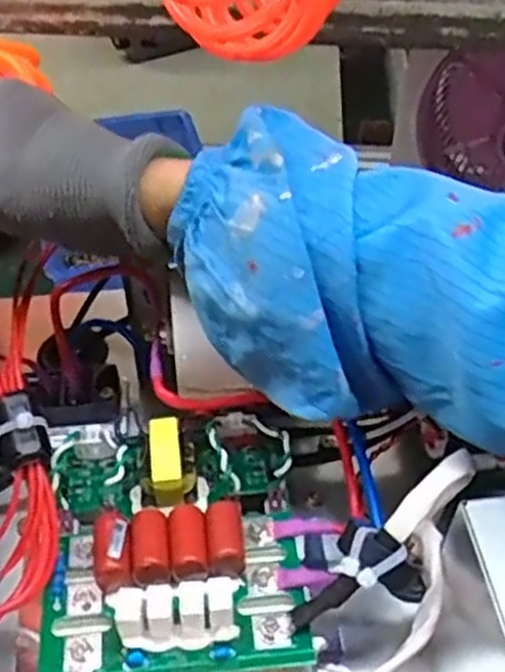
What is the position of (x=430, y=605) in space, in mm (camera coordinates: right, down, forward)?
(73, 110, 323)

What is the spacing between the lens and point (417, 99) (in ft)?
2.864

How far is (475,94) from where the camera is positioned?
92.0 cm

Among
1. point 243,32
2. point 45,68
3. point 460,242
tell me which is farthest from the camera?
point 45,68

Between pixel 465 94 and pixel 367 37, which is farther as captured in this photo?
pixel 465 94

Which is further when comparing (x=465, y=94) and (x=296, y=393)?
(x=465, y=94)

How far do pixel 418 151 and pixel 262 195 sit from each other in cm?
67.7

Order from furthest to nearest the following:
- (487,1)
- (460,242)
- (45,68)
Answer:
(45,68) → (487,1) → (460,242)

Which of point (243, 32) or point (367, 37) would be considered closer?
point (243, 32)

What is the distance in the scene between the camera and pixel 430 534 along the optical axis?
334 millimetres

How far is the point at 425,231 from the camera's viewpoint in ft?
0.967

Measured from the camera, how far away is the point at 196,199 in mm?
315

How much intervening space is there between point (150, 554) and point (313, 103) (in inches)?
39.12

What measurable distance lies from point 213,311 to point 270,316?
3.1 centimetres

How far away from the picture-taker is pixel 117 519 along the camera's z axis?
346 mm

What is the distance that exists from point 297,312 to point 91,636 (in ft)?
0.540

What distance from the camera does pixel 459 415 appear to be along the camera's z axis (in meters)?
0.319

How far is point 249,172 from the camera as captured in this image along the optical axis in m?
0.302

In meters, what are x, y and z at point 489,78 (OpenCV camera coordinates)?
(0.269, -0.293, 0.867)

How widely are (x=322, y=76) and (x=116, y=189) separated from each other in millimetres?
944

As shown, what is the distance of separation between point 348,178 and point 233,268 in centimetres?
5.9

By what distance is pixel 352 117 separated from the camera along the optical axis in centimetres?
181.4

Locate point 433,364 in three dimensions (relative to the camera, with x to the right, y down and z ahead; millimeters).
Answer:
(72, 11, 310)
